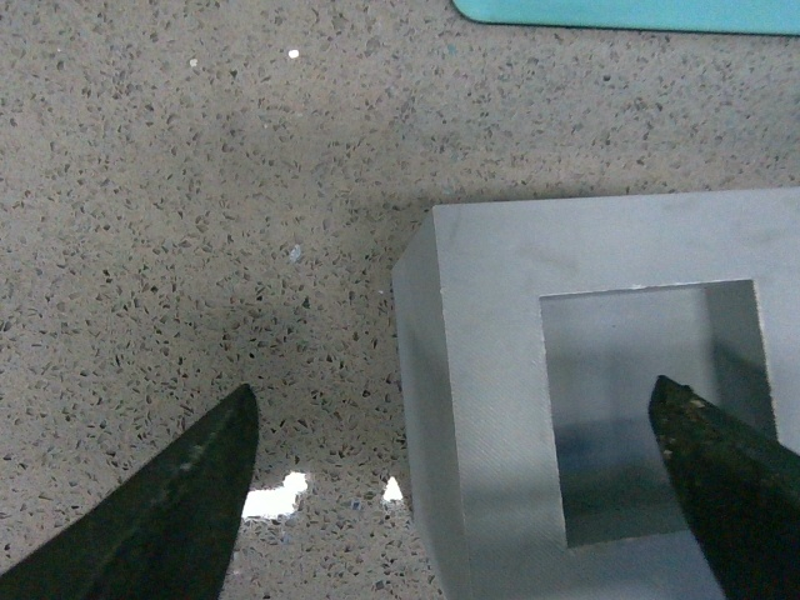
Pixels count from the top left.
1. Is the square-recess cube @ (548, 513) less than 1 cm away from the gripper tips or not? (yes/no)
no
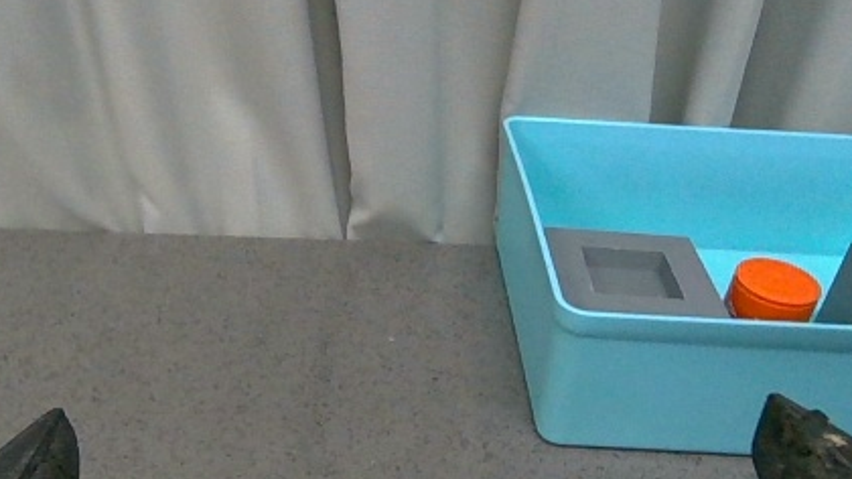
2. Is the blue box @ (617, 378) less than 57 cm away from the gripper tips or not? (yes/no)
yes
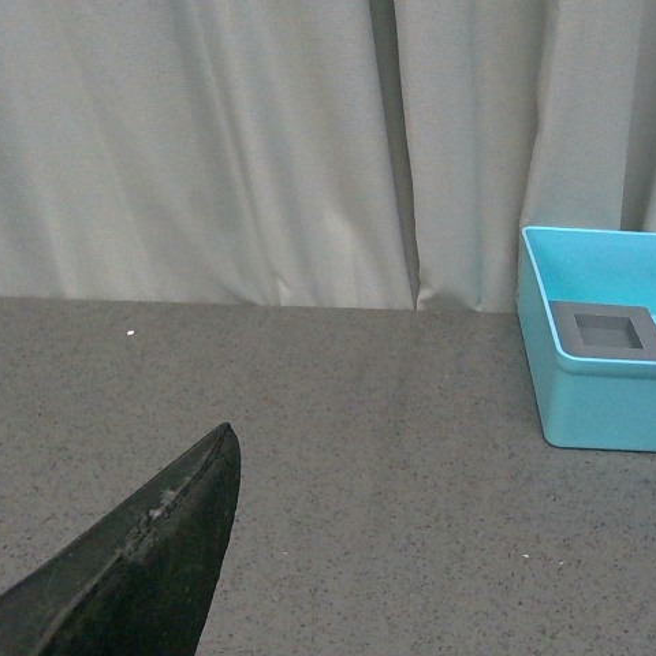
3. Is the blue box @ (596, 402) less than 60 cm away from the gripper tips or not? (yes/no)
yes
